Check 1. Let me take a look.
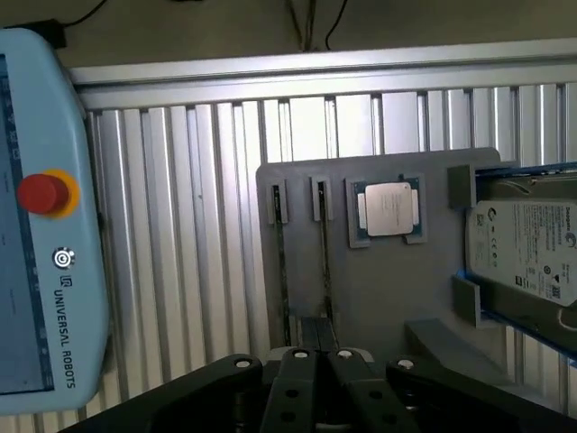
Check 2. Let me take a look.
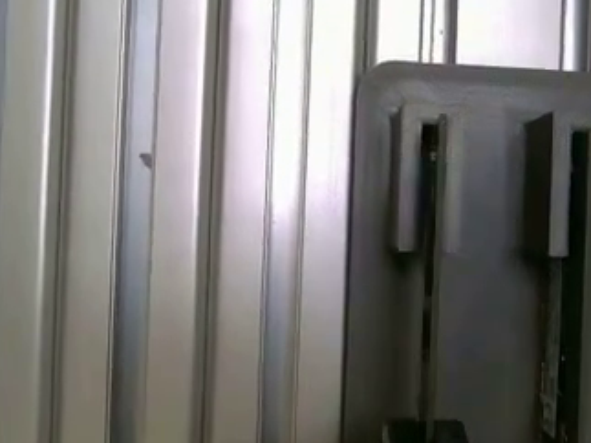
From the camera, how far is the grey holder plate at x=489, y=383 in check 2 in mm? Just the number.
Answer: 183
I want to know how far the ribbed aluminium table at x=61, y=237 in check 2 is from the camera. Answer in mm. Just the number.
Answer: 199
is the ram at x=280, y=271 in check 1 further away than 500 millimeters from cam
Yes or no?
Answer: No
